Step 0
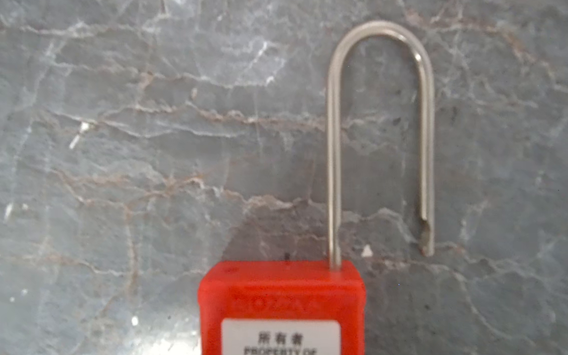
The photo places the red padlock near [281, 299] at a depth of 8 centimetres.
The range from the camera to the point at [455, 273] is 9 centimetres.
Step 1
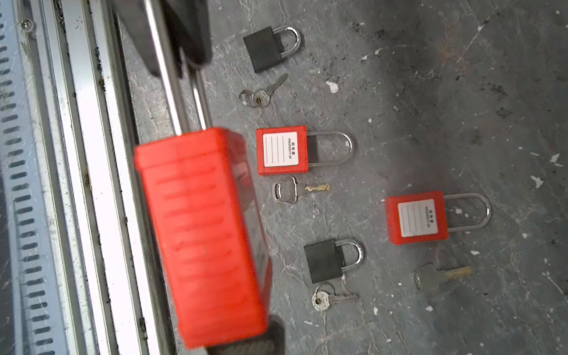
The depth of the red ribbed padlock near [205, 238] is 8 centimetres.
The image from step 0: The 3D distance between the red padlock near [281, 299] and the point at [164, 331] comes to 4 centimetres.
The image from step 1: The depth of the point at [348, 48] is 32 centimetres.
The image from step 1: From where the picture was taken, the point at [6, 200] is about 33 centimetres away.
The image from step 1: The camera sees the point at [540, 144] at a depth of 30 centimetres.
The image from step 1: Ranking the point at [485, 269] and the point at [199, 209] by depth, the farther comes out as the point at [485, 269].
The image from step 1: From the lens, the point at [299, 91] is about 32 centimetres away.
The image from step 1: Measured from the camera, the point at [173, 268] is 8 centimetres away.
